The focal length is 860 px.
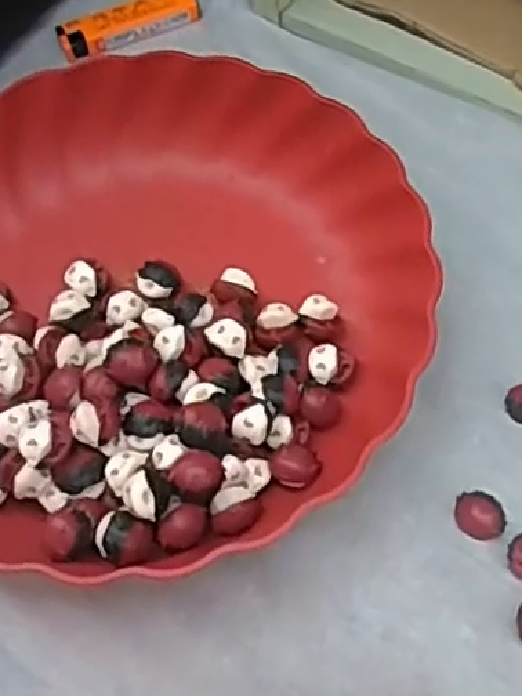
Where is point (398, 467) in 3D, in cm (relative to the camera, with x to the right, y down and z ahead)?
(5.7, 4.9, 35.6)

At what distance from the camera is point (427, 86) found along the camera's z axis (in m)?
0.459

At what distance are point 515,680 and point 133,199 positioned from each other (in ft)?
0.909

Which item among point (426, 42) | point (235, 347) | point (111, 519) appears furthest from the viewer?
point (426, 42)

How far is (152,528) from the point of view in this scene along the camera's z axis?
0.319m

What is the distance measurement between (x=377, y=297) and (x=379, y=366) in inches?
1.20

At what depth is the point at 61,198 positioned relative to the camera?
431 millimetres

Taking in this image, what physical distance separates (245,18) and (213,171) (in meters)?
0.122

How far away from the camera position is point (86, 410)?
338mm

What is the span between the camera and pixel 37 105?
1.375 ft

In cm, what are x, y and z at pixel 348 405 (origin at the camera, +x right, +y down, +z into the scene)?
(3.7, 2.4, 36.1)

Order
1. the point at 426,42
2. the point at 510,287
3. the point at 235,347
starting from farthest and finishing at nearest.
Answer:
the point at 426,42 > the point at 510,287 > the point at 235,347

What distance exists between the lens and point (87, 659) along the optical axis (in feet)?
1.068

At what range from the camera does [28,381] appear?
0.357m

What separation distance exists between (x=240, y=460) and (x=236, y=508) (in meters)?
0.019

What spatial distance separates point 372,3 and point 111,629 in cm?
35.5

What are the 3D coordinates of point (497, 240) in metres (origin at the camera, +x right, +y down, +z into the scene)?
(0.113, -0.051, 0.407)

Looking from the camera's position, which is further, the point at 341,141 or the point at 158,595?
the point at 341,141

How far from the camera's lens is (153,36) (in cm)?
49.0

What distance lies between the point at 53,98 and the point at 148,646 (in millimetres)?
259

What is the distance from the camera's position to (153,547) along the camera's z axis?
31.8 cm

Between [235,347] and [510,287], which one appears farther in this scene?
[510,287]

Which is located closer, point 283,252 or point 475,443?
point 475,443
